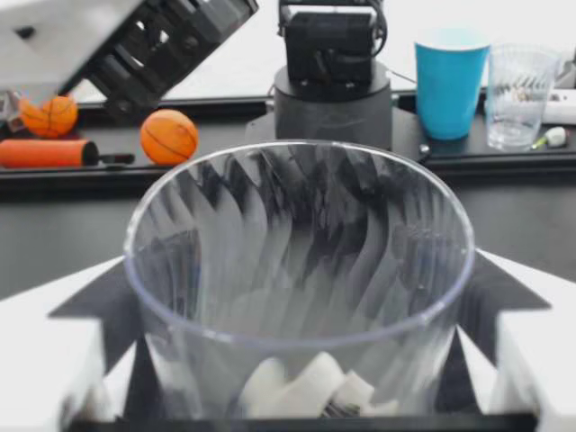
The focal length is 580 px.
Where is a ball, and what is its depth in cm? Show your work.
Location: (168, 134)
Endpoints: (140, 137), (197, 137)
Size in the image = 197 - 140 = 57 px
Actual size ≈ 6.1 cm
Depth = focal length * actual size / size in the image = 580 * 6.1 / 57 = 62.1 cm
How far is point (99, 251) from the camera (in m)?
0.531
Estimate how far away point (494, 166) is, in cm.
59.9
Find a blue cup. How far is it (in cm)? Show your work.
Location: (451, 54)
Endpoints: (452, 29), (452, 139)
Size in the image = 139 - 29 = 110 px
Actual size ≈ 12.3 cm
Depth = focal length * actual size / size in the image = 580 * 12.3 / 110 = 64.9 cm
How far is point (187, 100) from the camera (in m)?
0.753
